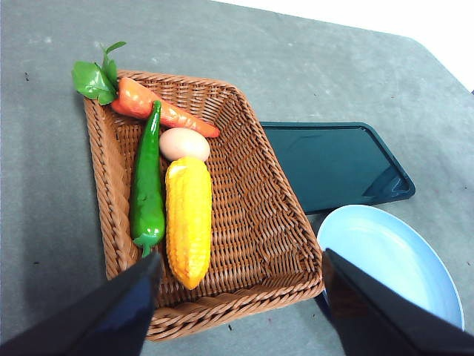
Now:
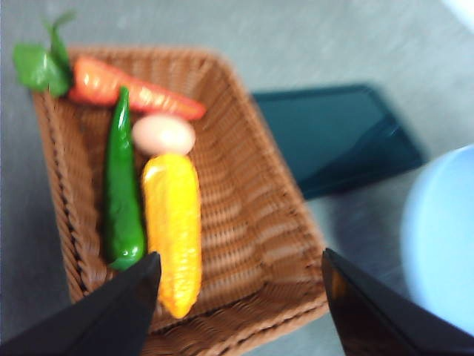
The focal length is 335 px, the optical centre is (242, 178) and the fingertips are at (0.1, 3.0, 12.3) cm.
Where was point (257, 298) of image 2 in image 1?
[256, 287]
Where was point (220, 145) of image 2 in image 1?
[231, 159]
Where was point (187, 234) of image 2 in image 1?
[201, 218]
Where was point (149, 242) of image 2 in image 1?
[169, 224]
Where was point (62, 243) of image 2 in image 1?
[101, 213]
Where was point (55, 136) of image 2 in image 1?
[100, 133]
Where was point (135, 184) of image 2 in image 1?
[160, 181]
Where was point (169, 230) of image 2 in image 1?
[186, 214]
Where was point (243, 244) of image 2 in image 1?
[245, 242]
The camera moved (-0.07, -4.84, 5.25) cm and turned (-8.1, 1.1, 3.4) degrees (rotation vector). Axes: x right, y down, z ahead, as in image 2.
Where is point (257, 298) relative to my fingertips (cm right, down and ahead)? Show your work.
Match in image 1: (256, 287)
Lens distortion: small
Corrected for the turn = (256, 287) rotated by (8.1, -1.1, -3.4) degrees = (254, 236)
Shift in y = 236 - 298 = -62 px
Pixels from centre = 236 - 178 = 58 px
Depth = (focal length × move down - pixels from centre × move ahead) / shift = (335 × (-4.84) - 58 × 5.25) / (-62) = (-1621.4 - 304.5) / (-62) = -1925.9 / (-62) = 31.1 cm
Right of the camera = (x - centre x) × depth / focal length = (257 - 242) × 31.1 / 335 = 1.4 cm
Down from the camera = (y - centre y) × depth / focal length = (298 - 178) × 31.1 / 335 = 11.1 cm
From the fingertips = (right, down, depth) - fingertips = (1.4, 11.1, 31.1) - (0.1, 3.0, 12.3) = (1.3, 8.1, 18.8) cm
Would closing now pinch that exact spot? no
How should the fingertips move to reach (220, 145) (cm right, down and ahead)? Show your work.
Match in image 1: (231, 159)
Lens distortion: small
Corrected for the turn = (231, 159) rotated by (8.1, -1.1, -3.4) degrees = (222, 112)
Shift in y = 112 - 145 = -33 px
Pixels from centre = 112 - 178 = -66 px
Depth = (focal length × move down - pixels from centre × move ahead) / shift = (335 × (-4.84) - (-66) × 5.25) / (-33) = (-1621.4 - (-346.5)) / (-33) = -1274.9 / (-33) = 38.6 cm
Right of the camera = (x - centre x) × depth / focal length = (220 - 242) × 38.6 / 335 = -2.5 cm
Down from the camera = (y - centre y) × depth / focal length = (145 - 178) × 38.6 / 335 = -3.8 cm
From the fingertips = (right, down, depth) - fingertips = (-2.5, -3.8, 38.6) - (0.1, 3.0, 12.3) = (-2.6, -6.8, 26.3) cm
Would closing now pinch that exact spot? no
